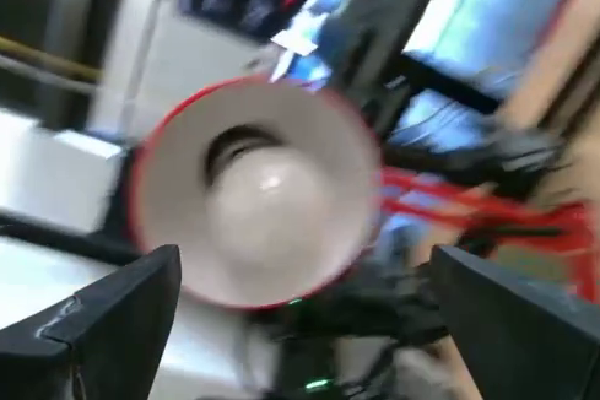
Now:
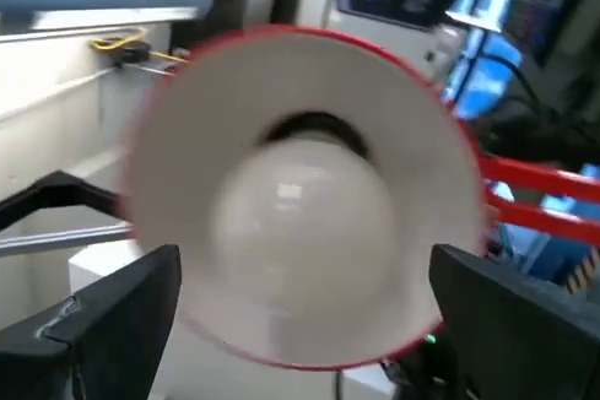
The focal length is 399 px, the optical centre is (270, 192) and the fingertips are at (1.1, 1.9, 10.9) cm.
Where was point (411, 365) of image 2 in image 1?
[292, 322]
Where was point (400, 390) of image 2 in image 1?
[285, 343]
